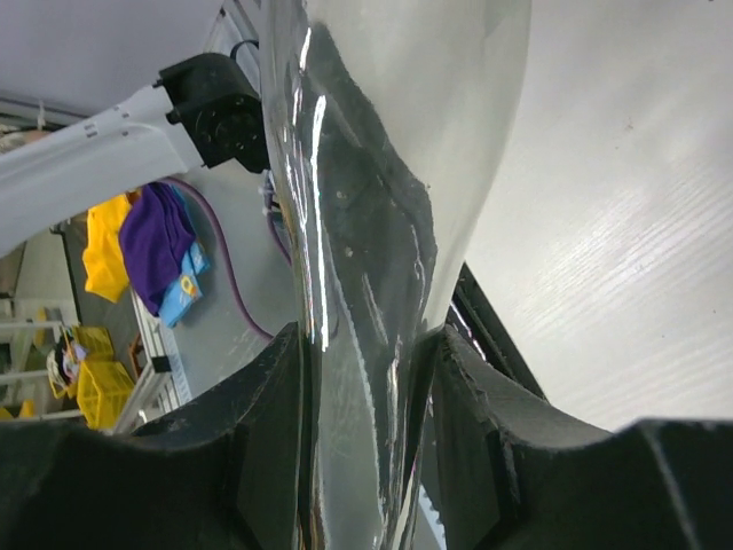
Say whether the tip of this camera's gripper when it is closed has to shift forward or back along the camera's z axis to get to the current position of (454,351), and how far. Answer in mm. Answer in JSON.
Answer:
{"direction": "back", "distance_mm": 34}

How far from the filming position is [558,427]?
0.236ft

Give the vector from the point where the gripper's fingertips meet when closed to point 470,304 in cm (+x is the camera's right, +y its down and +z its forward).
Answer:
(7.8, 0.5, 22.5)

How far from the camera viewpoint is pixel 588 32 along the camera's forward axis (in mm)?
310

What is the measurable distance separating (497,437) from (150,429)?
50 mm

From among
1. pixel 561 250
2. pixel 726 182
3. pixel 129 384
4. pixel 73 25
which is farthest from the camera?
pixel 129 384

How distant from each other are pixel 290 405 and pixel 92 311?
424.4 centimetres

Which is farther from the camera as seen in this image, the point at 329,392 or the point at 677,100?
the point at 677,100

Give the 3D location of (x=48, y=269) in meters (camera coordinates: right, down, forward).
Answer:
(-2.891, -0.046, 4.520)

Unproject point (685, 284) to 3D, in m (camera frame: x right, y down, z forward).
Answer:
(0.177, 0.005, 0.269)

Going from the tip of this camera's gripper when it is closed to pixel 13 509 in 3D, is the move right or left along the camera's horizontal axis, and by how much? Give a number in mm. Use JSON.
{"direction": "left", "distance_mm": 23}

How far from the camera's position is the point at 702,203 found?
264 millimetres

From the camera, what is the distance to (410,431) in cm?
12.5

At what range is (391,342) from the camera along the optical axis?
122 mm

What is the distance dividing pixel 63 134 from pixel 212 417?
0.40 m

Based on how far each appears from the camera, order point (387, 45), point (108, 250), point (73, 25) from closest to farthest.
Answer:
point (387, 45) → point (73, 25) → point (108, 250)

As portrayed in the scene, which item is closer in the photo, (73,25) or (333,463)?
(333,463)

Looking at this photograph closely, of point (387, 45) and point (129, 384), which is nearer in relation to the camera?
point (387, 45)

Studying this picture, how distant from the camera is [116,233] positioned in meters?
0.81

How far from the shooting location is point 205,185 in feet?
2.29

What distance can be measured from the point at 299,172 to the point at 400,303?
1.58 inches

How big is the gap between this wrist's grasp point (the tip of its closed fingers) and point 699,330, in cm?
21.4

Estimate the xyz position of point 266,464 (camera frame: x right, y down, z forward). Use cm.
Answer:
(-1.6, 3.0, 7.9)

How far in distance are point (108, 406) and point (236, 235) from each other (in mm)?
2997

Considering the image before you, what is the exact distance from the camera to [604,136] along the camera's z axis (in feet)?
0.99

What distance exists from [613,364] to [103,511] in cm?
31.2

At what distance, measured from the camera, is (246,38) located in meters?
0.62
